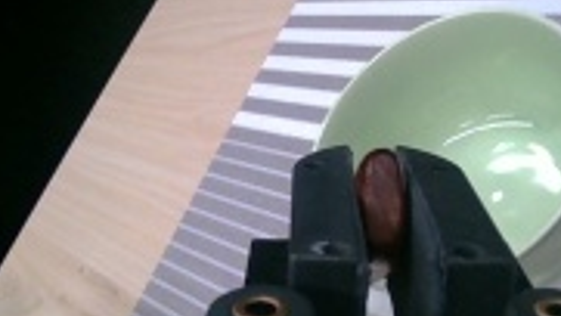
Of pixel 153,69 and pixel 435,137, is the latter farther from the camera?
No.
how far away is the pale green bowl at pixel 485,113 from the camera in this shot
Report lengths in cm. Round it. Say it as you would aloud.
Thirty centimetres.
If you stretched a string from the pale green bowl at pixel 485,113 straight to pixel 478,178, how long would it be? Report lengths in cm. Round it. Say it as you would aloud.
Three centimetres.
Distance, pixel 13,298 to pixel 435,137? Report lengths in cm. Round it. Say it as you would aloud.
Thirty-nine centimetres.
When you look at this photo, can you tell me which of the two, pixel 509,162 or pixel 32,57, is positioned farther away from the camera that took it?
Pixel 32,57.
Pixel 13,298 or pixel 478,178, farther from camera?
Pixel 13,298.
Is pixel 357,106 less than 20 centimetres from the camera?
No.
